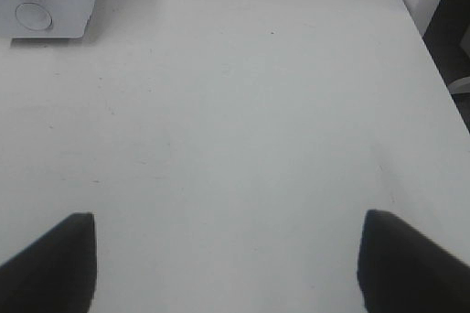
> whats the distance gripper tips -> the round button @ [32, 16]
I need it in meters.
0.443
